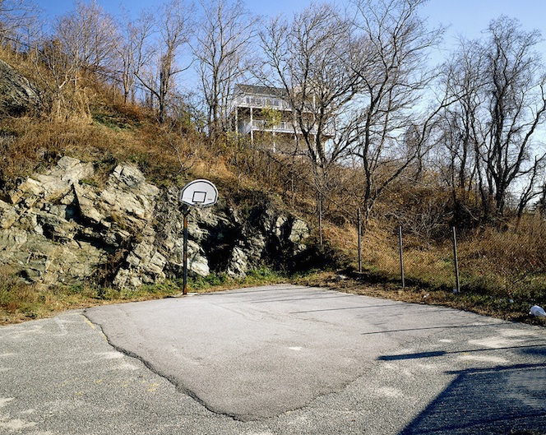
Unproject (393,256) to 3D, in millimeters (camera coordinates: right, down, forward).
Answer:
(3988, 1312, 13255)

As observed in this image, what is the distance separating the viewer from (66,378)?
4161mm

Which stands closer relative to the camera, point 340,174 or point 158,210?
point 158,210

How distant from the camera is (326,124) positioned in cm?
2045

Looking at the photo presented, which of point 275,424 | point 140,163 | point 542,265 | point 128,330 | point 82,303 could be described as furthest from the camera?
point 140,163

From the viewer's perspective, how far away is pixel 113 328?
654 centimetres

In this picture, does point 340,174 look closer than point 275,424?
No

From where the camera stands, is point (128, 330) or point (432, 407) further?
point (128, 330)

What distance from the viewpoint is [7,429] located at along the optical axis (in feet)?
9.93

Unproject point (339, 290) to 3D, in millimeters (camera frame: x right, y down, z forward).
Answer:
(1784, 1982, 10744)

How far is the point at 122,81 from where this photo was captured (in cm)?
2363

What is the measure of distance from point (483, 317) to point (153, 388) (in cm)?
587

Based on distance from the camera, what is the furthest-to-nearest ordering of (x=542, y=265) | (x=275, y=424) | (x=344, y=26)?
(x=344, y=26), (x=542, y=265), (x=275, y=424)

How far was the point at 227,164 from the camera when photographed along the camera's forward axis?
18.1 meters

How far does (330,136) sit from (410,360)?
17.3 m

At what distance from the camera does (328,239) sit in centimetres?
1463

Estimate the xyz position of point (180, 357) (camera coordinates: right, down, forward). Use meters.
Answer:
(-1.16, 1.74, 4.87)

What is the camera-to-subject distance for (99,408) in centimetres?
342

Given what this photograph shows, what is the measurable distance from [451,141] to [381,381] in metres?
25.3

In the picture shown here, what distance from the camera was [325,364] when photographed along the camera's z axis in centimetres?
455

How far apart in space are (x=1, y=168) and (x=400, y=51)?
17206 mm

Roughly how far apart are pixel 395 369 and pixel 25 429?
3557 mm

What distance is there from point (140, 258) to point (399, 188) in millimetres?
16634
